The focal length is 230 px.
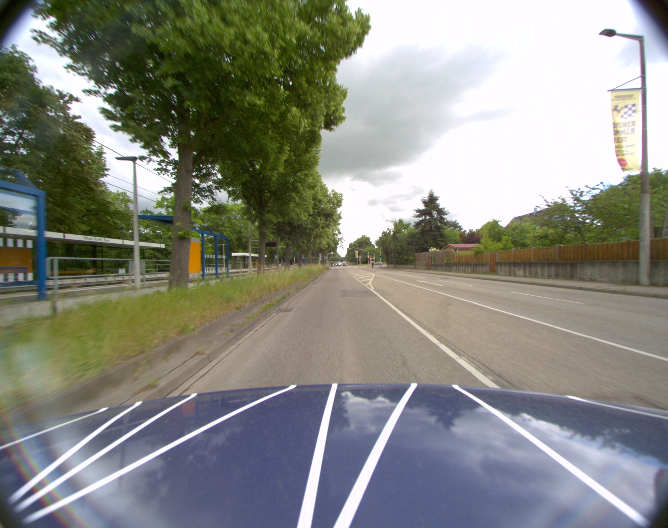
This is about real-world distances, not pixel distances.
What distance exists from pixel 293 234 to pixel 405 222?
3680cm

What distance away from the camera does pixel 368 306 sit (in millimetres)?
8808

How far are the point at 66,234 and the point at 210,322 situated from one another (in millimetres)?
19454

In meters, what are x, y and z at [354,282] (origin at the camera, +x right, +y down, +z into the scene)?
(1.59, 1.30, 19.32)

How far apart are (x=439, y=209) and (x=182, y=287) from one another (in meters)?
39.1

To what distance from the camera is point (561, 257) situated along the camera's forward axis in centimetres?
1464

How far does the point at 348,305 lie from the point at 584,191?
746 inches

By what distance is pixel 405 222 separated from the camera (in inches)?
2139

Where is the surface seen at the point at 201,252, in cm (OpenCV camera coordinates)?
(-606, -63, 1063)

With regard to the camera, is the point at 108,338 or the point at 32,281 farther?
the point at 32,281

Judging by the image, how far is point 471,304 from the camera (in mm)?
8548

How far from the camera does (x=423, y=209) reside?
133 feet

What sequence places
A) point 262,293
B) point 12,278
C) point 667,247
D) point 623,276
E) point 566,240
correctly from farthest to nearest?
point 566,240, point 623,276, point 667,247, point 262,293, point 12,278

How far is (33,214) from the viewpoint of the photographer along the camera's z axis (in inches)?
186

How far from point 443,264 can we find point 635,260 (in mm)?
19633

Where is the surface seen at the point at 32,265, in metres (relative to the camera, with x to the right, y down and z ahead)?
(-6.11, -0.02, 4.73)

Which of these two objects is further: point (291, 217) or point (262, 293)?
point (291, 217)

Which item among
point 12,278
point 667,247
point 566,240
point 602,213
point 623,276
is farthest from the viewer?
point 566,240

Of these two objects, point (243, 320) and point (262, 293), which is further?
point (262, 293)

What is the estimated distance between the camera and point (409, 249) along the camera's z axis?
43.1m

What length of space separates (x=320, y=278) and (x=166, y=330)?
22534mm

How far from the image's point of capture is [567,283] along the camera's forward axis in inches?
499

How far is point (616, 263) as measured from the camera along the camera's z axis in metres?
11.6
